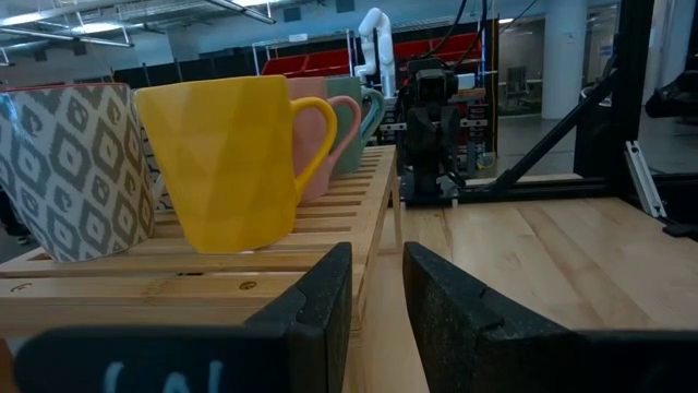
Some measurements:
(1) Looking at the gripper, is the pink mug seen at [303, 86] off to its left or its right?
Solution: left
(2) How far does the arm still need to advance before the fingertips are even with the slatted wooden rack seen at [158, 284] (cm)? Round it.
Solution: 6
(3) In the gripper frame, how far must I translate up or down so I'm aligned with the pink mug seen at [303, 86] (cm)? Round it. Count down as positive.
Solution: -4
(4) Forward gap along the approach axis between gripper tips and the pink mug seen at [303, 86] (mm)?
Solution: 189
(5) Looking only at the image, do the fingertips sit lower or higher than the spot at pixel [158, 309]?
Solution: higher
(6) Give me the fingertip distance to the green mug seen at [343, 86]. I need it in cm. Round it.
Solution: 26
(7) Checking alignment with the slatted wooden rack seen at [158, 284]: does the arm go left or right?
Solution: left
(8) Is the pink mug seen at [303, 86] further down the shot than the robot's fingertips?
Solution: no
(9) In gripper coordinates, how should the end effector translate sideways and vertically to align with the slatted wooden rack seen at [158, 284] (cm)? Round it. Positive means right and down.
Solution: [-11, 5]
